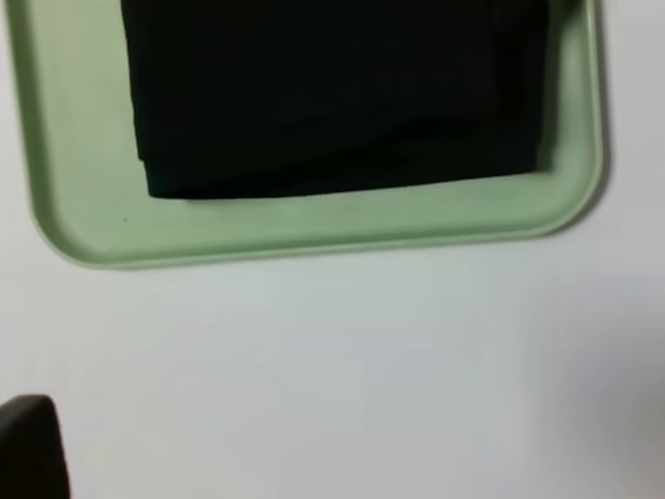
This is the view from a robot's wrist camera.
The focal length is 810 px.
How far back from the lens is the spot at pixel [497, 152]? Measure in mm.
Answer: ~335 mm.
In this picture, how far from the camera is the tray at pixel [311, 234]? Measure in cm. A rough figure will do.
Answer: ~39 cm.
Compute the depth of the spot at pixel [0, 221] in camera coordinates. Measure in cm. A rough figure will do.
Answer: ~42 cm.
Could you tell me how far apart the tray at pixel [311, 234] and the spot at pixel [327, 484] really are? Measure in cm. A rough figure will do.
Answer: ~12 cm.
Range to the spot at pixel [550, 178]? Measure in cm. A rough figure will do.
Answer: ~36 cm.
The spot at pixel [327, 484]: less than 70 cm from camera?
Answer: Yes.
